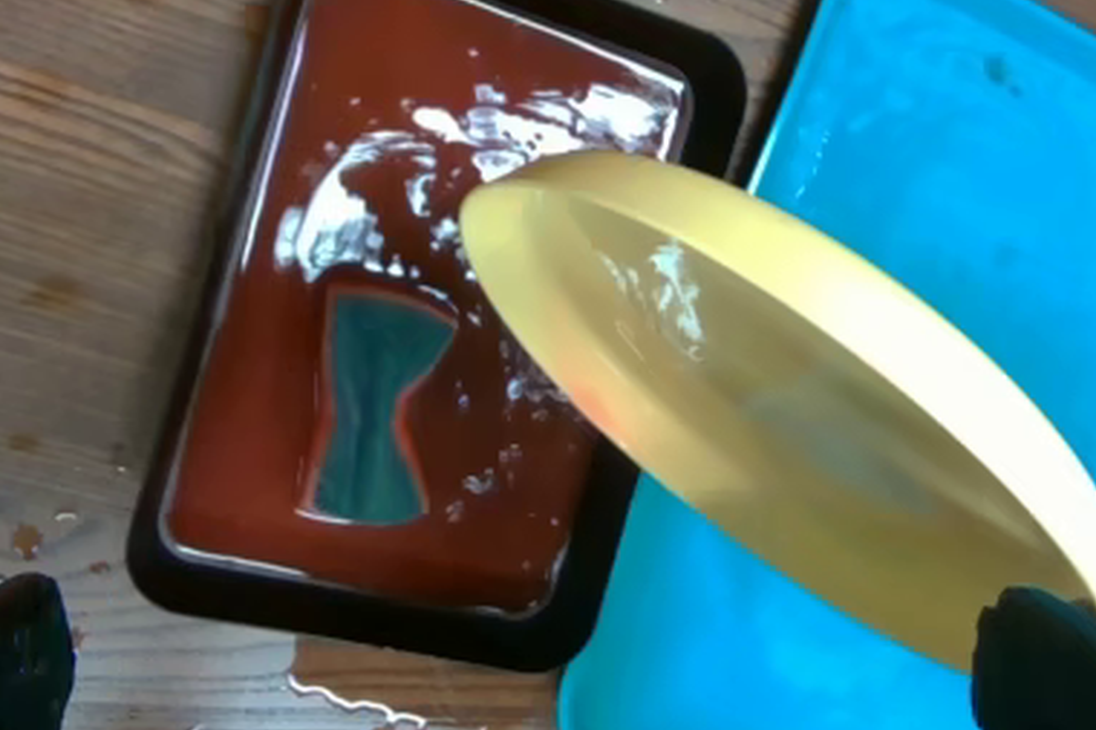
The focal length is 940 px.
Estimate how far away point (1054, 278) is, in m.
0.470
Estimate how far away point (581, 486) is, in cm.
41.5
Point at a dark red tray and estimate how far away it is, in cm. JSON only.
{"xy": [249, 295], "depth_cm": 37.4}
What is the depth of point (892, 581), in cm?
23.7
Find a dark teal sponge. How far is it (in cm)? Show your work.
Location: (367, 399)
Opposite edges: (372, 522), (393, 298)
Apparent span = sqrt((393 - 372)^2 + (522 - 298)^2) = 225 px
Actual span ≈ 9.4 cm
Depth = focal length * actual span / apparent span = 940 * 9.4 / 225 = 39.3 cm
